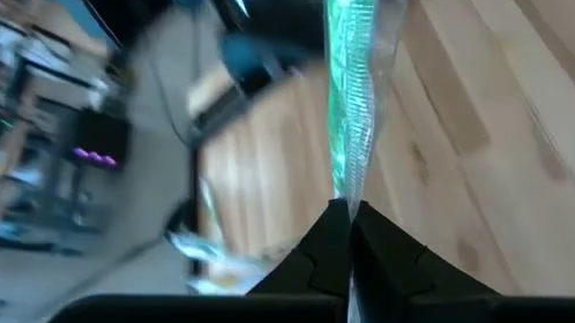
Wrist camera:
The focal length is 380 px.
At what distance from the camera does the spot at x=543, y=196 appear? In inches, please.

13.0 in

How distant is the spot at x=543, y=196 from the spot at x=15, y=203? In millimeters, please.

4464 mm

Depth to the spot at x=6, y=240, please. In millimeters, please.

3660 mm

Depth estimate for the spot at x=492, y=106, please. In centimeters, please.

39.0 cm

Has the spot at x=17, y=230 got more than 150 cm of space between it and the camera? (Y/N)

Y

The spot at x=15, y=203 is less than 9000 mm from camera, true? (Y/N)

Y

